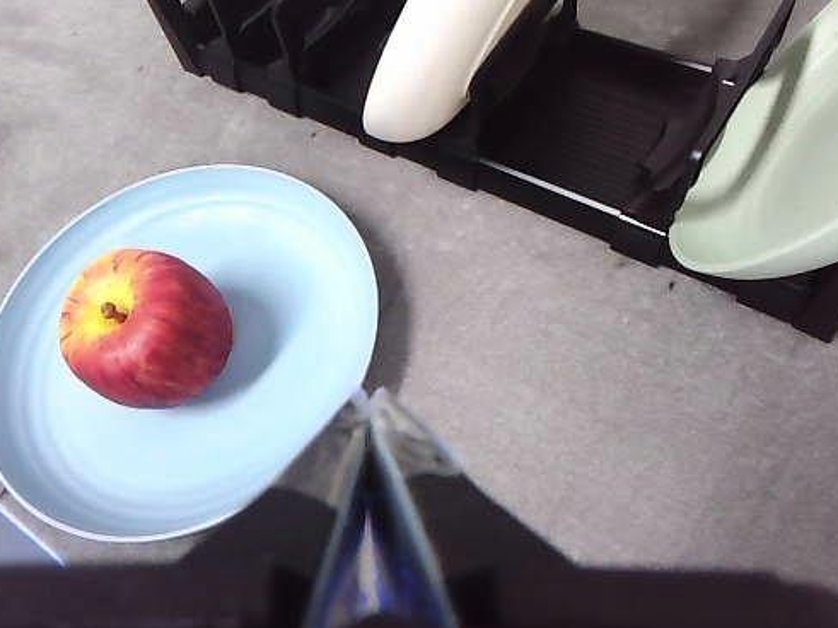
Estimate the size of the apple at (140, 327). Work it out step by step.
Real size ≈ 7.6 cm
Edges: (68, 291), (223, 368)
Size in pixels = √((223 − 68)² + (368 − 291)²) = 173 px
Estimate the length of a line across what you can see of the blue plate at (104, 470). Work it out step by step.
Real size ≈ 20.1 cm
Edges: (27, 506), (317, 191)
Size in pixels = √((317 − 27)² + (506 − 191)²) = 428 px
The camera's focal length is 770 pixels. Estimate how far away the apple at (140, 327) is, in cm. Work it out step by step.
Distance from the camera = focal length × real size ÷ size in pixels = 770 × 7.6 ÷ 173 = 33.8 cm
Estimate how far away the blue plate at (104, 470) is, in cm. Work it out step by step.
Distance from the camera = focal length × real size ÷ size in pixels = 770 × 20.1 ÷ 428 = 36.2 cm
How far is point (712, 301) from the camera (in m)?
0.354
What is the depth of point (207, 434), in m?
0.362
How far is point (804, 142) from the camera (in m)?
0.353
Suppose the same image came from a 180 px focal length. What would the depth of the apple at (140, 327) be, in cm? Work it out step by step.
Distance from the camera = focal length × real size ÷ size in pixels = 180 × 7.6 ÷ 173 = 7.9 cm
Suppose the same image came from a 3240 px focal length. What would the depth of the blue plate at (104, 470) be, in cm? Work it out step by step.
Distance from the camera = focal length × real size ÷ size in pixels = 3240 × 20.1 ÷ 428 = 152.2 cm
